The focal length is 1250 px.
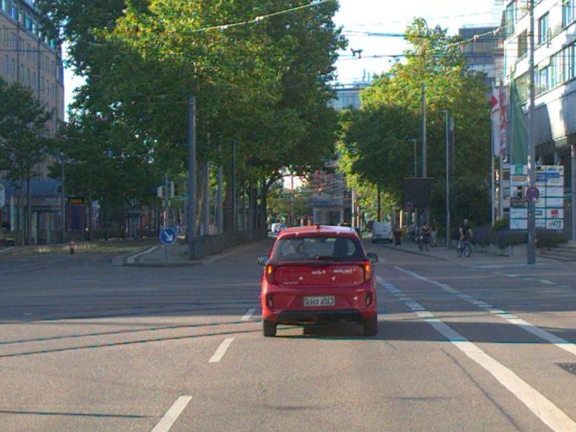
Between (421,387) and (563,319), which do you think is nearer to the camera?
(421,387)

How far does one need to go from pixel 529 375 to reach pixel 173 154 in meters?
43.8

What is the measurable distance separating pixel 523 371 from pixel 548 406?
2.22 metres

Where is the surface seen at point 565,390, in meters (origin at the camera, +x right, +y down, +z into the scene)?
(2.45, 1.47, 10.95)

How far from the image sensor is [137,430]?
8956mm

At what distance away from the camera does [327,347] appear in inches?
583

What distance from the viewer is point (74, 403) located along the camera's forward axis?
1042cm

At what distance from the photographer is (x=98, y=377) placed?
1220 centimetres

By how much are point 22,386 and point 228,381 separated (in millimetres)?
1854

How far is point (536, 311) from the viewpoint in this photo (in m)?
20.5

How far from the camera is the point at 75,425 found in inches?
362

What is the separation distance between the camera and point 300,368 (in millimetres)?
12730

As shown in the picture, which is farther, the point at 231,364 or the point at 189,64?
the point at 189,64

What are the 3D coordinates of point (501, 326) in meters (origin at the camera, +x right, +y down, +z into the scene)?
(3.06, 1.51, 17.80)

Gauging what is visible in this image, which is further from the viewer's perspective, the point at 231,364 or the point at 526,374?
the point at 231,364

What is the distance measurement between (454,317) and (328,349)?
5399 millimetres

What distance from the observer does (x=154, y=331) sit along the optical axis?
17805mm

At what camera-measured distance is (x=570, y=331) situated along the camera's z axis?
1690 centimetres

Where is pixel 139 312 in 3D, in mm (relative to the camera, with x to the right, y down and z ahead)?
(-2495, 1552, 21381)

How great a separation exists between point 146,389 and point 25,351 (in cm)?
441

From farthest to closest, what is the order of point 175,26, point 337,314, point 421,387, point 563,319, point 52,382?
point 175,26 > point 563,319 > point 337,314 > point 52,382 > point 421,387

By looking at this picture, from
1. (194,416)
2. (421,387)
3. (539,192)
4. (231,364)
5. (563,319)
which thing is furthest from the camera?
(539,192)

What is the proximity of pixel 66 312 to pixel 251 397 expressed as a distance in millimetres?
12146
